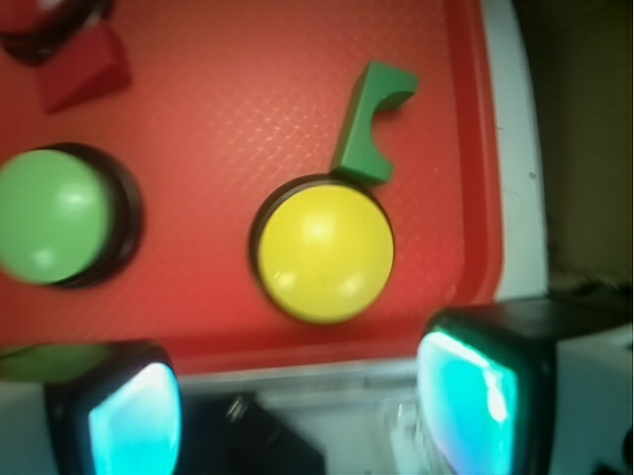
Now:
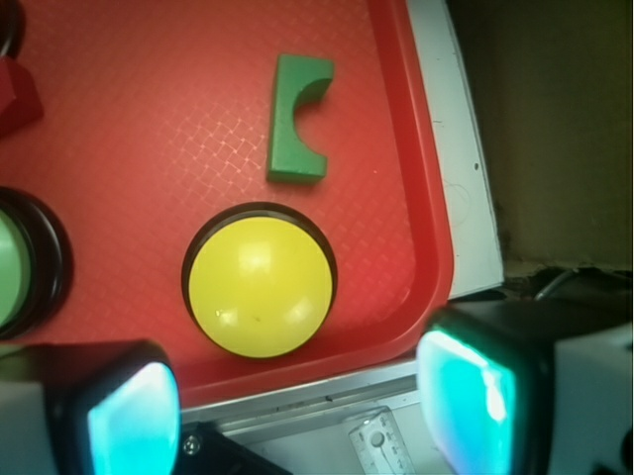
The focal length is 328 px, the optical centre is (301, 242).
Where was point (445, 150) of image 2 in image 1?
[504, 158]
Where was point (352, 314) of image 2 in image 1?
[398, 303]
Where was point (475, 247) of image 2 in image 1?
[522, 254]
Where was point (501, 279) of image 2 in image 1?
[544, 288]
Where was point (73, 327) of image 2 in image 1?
[137, 283]
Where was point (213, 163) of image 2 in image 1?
[286, 145]
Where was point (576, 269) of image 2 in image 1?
[616, 286]
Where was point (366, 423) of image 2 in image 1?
[401, 407]
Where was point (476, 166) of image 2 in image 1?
[533, 176]
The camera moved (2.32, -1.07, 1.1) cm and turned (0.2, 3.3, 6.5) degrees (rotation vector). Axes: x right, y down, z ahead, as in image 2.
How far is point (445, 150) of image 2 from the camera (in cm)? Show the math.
Match in image 1: (504, 158)
Lens distortion: too large to triangulate
Depth by eye: about 21.0 cm
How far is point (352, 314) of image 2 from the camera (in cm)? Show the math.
Match in image 1: (398, 303)
Lens distortion: small
Without the rotation = (398, 303) rotated by (-0.2, -3.3, -6.5) degrees = (384, 293)
Disparity in x = 384 - 352 = 32 px
Pixels from centre = 384 - 301 = 83 px
Depth = (focal length * move right - pixels from centre * move ahead) / disparity = (328 * 2.32 - 83 * 1.1) / 32 = (760.96 - 91.3) / 32 = 669.66 / 32 = 20.9 cm
